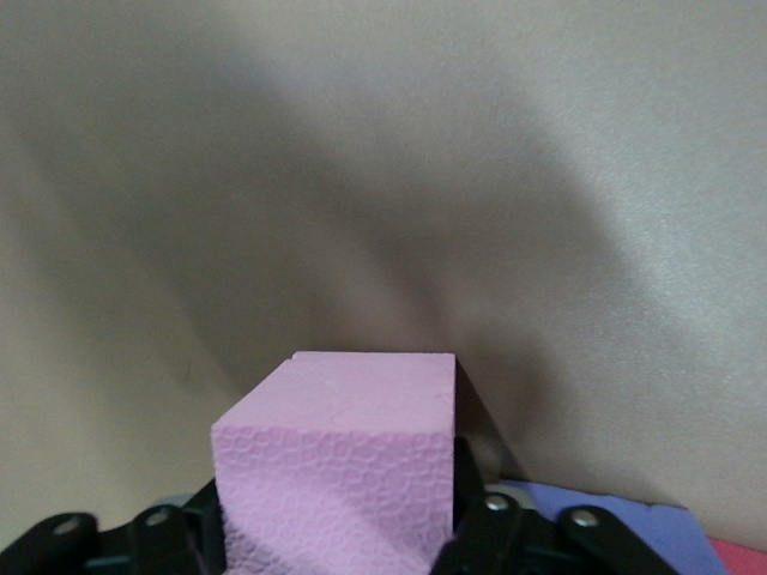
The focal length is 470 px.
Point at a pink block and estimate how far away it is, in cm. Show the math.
Pixel: (333, 454)
Opposite edges: (215, 463), (452, 463)
Apparent size = 452 - 215 = 237 px
Actual size: about 5.8 cm
Depth = focal length * actual size / apparent size = 470 * 5.8 / 237 = 11.5 cm
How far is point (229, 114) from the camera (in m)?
0.172
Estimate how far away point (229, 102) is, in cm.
17.1
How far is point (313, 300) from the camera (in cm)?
17.2
